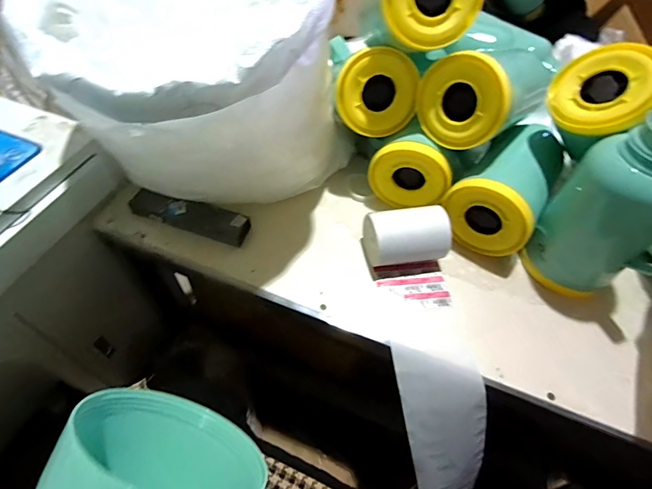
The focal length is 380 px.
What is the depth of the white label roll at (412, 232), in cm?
59.0
